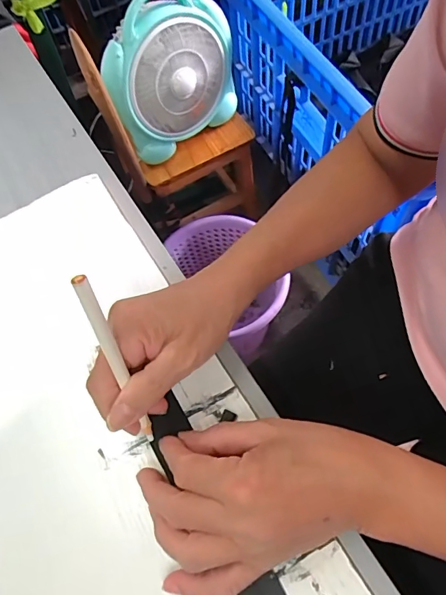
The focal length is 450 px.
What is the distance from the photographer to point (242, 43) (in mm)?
927

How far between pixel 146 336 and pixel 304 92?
2.134 feet

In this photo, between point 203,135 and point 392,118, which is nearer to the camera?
point 392,118

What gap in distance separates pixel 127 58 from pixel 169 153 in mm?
178

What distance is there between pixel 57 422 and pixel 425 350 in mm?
313

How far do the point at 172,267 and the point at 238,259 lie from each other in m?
0.079

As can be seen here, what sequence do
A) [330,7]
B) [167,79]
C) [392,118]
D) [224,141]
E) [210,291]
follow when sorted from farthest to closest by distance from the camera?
[330,7] > [224,141] > [167,79] > [392,118] > [210,291]

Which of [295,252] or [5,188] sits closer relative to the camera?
[295,252]

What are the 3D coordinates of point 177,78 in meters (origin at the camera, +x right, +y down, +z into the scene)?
(-0.073, -0.352, 0.719)

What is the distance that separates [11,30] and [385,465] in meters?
0.611

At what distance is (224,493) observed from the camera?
244mm

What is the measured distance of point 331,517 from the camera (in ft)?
0.824

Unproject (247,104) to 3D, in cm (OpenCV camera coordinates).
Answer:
(5.8, -45.4, 105.6)

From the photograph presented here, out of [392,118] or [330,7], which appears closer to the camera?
[392,118]

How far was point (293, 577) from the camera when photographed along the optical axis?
27.4 cm

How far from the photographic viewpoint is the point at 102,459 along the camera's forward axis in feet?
1.026

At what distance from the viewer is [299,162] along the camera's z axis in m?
0.933

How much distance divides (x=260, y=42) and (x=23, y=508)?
862 millimetres

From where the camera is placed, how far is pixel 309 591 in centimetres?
27.0

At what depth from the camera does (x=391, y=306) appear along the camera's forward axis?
19.65 inches

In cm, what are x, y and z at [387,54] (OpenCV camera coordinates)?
(39.7, -58.8, 108.4)

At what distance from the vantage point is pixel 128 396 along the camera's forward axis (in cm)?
27.5

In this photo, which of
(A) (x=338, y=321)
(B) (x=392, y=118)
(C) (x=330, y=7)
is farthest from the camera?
(C) (x=330, y=7)
